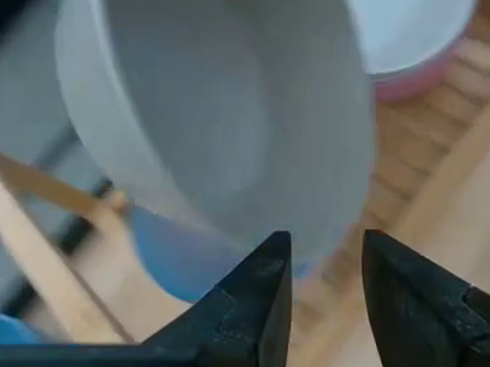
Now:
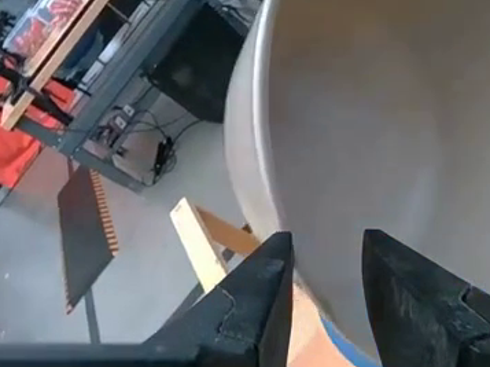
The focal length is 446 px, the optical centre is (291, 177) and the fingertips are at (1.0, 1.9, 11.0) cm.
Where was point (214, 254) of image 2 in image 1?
[12, 199]
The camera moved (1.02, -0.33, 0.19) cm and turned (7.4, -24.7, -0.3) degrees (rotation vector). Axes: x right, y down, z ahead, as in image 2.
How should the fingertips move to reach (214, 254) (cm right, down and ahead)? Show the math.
Same point in image 1: (12, 199)
Lens distortion: small, but the parallax is too slight for a reliable depth
Depth ≈ 30.0 cm
Right of the camera = (x - centre x) · depth / focal length = (214 - 291) · 30.0 / 446 = -5.2 cm
Down from the camera = (y - centre y) · depth / focal length = (254 - 177) · 30.0 / 446 = 5.2 cm
Offset = (right, down, depth) - fingertips = (-5.2, 5.2, 30.0) - (1.0, 1.9, 11.0) = (-6.2, 3.3, 19.0) cm
Between the fingers? no
